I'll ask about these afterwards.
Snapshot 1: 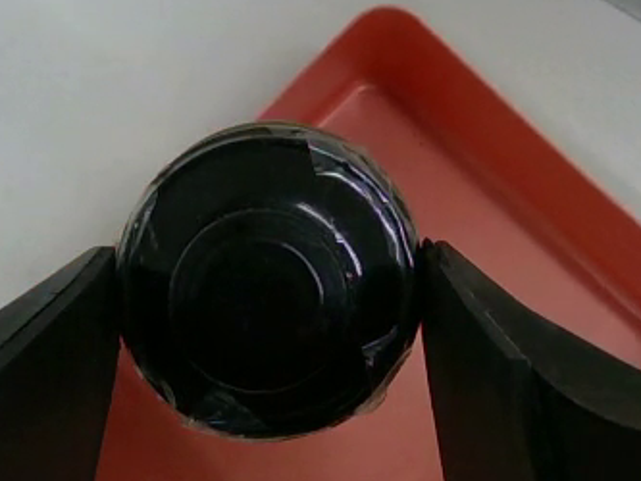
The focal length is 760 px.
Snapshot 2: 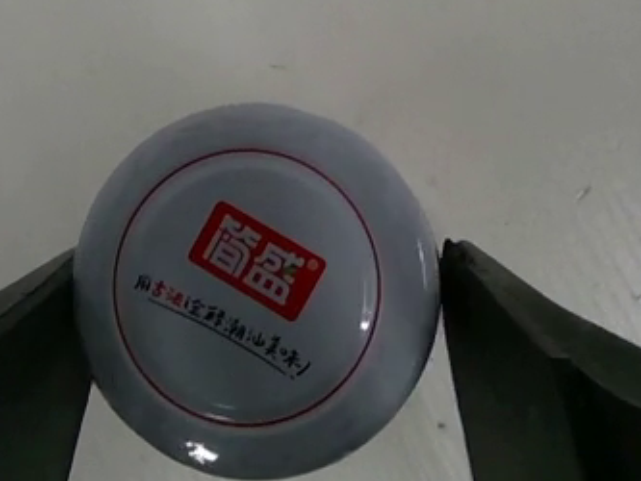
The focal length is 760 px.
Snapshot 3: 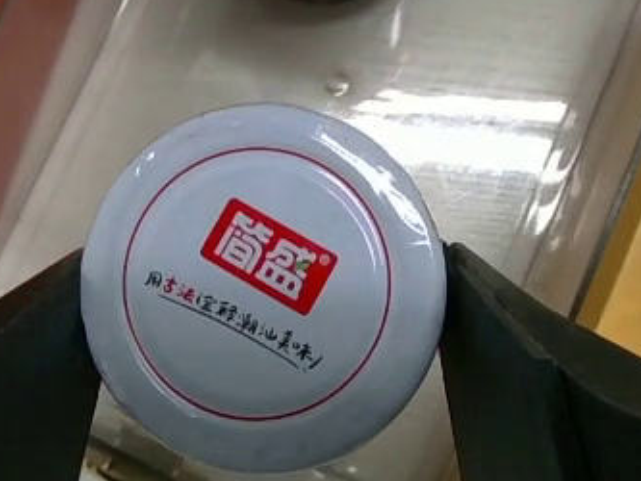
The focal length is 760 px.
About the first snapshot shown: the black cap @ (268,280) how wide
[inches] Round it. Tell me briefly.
Close to 2 in.
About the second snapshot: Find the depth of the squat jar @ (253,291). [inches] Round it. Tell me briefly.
Depth: 5 in.
